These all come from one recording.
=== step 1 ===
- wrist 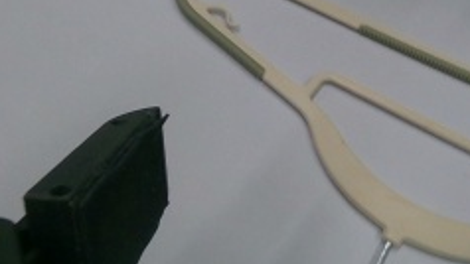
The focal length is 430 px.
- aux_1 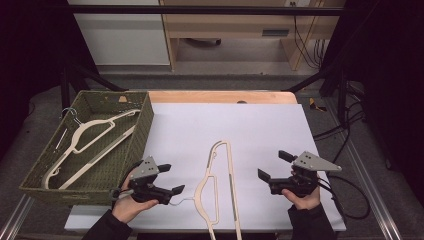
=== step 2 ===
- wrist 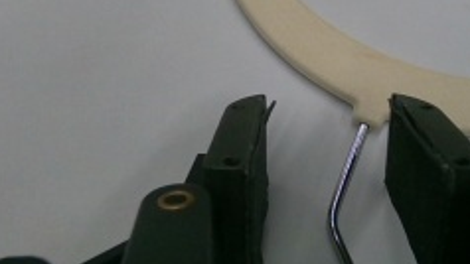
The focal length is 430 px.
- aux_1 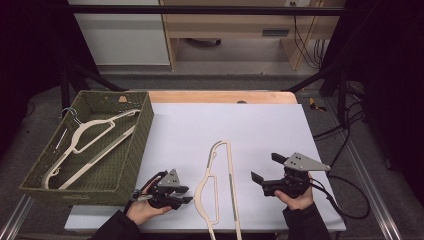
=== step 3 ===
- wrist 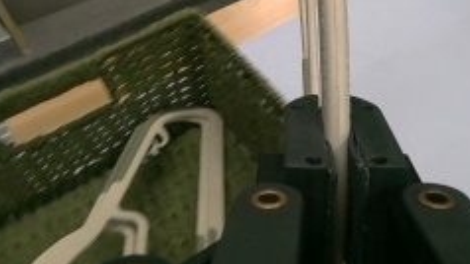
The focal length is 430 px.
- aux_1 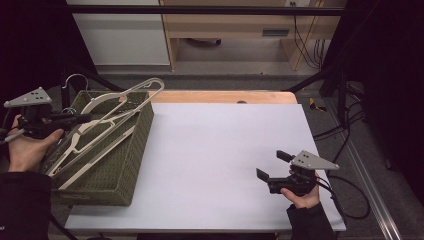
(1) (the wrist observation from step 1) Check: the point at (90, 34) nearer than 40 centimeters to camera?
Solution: yes
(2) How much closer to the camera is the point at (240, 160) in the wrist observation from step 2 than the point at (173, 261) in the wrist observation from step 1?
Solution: 10.9 centimeters
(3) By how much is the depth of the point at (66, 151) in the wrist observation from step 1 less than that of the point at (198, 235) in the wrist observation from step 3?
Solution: 12.1 centimeters
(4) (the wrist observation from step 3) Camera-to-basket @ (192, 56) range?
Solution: 38.0 centimeters
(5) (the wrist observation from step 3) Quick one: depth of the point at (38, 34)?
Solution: 149.6 centimeters
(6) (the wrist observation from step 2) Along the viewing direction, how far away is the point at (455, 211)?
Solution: 6.7 centimeters
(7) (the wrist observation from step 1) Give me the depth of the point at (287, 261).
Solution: 18.1 centimeters
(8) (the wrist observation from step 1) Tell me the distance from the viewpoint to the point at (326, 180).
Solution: 20.3 centimeters
